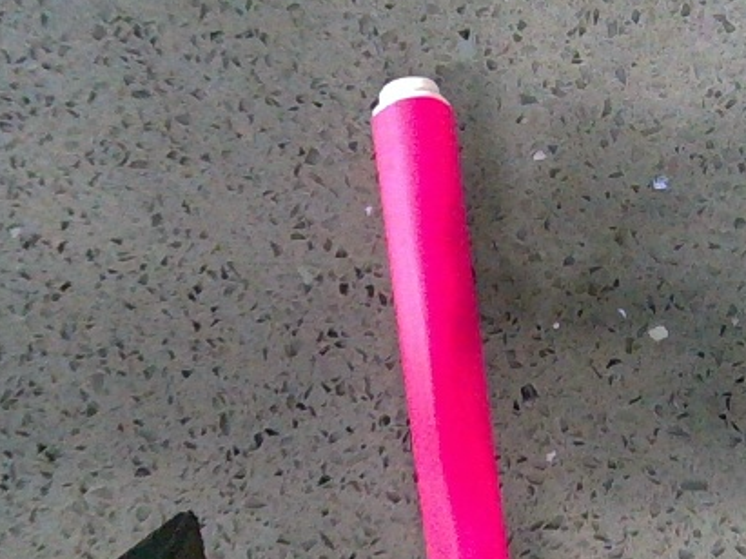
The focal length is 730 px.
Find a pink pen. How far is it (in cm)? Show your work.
Location: (414, 129)
Edges: (413, 437), (490, 428)
Size in the image = √((490 - 413)² + (437 - 428)²) = 78 px
Actual size ≈ 1.4 cm
Depth = focal length × actual size / size in the image = 730 × 1.4 / 78 = 13.1 cm
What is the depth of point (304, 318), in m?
0.143
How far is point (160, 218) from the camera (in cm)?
14.6
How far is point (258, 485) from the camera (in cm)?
14.3
